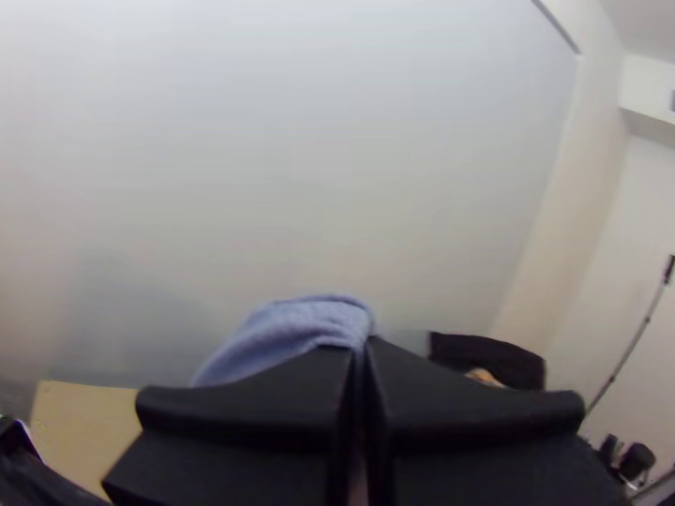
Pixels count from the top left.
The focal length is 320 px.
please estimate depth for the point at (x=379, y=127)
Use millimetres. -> Maybe 658 mm.
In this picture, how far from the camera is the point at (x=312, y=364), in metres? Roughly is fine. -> It's about 0.07 m away.
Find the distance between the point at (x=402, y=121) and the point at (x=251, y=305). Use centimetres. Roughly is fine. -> Roughly 53 cm.
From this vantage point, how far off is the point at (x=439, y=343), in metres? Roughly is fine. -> Maybe 0.81 m.
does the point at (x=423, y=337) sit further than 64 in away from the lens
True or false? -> False
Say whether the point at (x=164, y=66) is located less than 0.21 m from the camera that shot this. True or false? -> False
